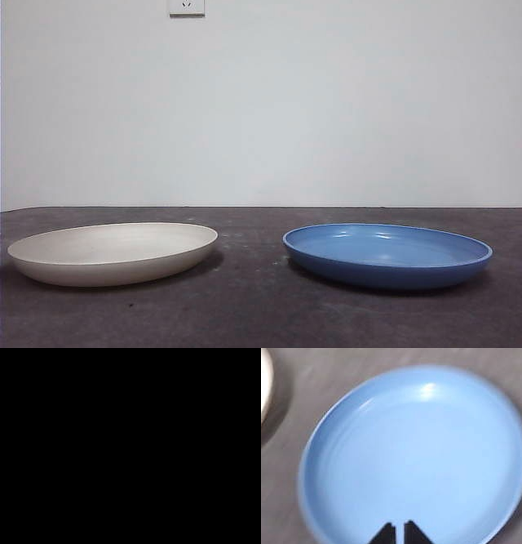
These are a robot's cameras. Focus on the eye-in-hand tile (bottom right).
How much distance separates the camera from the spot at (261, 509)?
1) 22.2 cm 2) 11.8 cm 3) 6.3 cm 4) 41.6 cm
4
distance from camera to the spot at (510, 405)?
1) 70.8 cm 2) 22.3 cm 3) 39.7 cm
3
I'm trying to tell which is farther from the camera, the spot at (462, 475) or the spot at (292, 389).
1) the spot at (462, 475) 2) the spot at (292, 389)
2
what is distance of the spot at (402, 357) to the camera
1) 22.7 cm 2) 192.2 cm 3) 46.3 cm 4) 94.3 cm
3
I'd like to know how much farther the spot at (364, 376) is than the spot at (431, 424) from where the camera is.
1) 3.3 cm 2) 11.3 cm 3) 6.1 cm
3
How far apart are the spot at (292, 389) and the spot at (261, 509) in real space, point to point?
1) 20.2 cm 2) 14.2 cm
2
